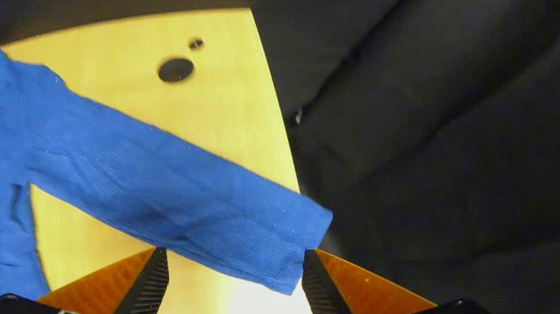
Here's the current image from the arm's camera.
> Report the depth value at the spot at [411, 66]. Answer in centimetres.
53.5 centimeters
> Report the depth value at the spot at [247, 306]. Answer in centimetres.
28.9 centimeters
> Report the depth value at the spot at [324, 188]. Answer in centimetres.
92.0 centimeters
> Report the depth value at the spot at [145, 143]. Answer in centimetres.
32.2 centimeters
